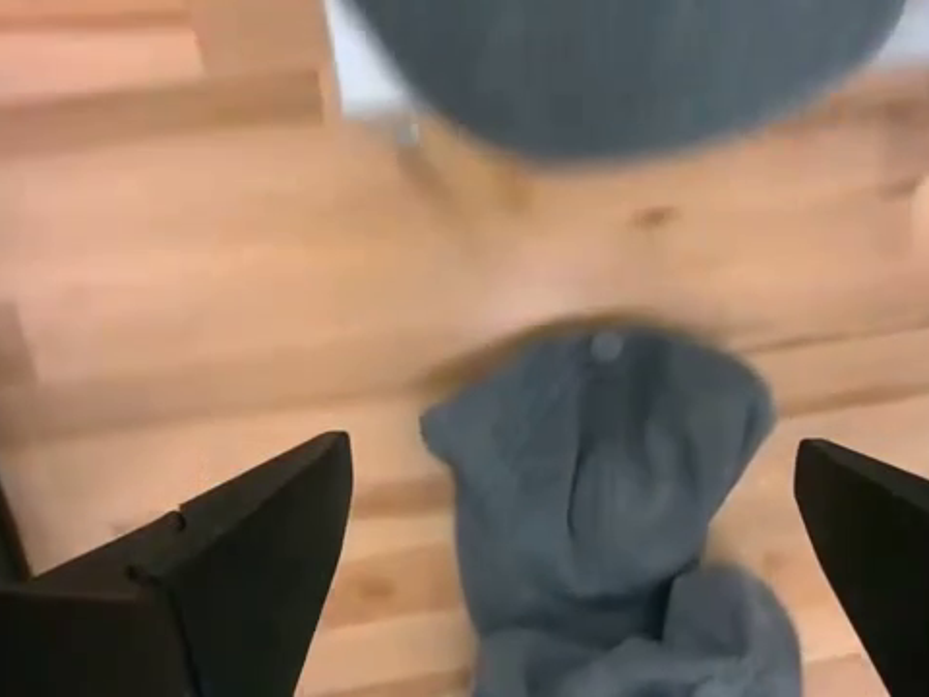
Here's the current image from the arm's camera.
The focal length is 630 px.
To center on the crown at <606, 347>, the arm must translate right.
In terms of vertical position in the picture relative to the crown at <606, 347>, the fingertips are further down.
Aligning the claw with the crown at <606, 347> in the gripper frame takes 0.04m to the right and 0.07m down.
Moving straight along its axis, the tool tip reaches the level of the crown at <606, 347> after 0.25m.
